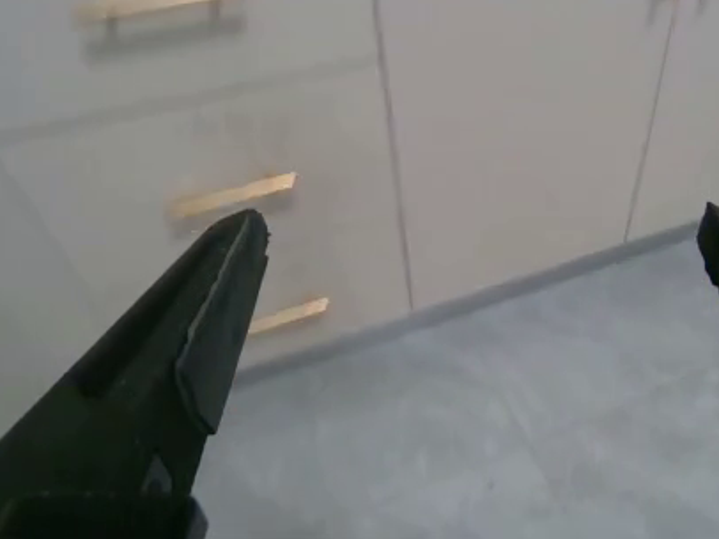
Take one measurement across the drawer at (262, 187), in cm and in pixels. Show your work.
Physical size: about 41.7 cm
Opposite edges: (53, 232), (389, 160)
Size in pixels = sqrt((389 - 53)^2 + (232 - 160)^2) = 344 px
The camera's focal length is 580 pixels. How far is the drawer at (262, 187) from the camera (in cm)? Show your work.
Distance from the camera = focal length * physical size / size in pixels = 580 * 41.7 / 344 = 70.3 cm
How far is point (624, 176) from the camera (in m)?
1.006
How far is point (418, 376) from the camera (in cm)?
97.6
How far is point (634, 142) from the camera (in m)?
0.955
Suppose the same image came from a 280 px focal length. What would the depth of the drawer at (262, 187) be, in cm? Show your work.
Distance from the camera = focal length * physical size / size in pixels = 280 * 41.7 / 344 = 33.9 cm
